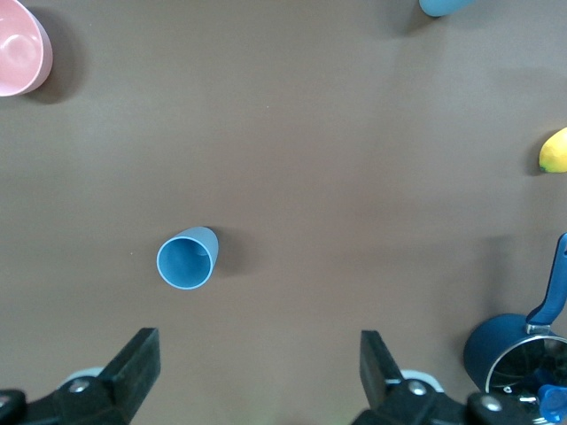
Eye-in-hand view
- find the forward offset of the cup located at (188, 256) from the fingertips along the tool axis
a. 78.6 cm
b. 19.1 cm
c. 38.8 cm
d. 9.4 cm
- c
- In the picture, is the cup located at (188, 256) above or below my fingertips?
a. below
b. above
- b
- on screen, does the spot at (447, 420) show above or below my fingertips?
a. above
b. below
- b
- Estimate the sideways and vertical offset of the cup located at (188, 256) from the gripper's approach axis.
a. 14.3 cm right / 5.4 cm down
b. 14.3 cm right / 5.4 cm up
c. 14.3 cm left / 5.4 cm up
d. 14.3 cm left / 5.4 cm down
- d
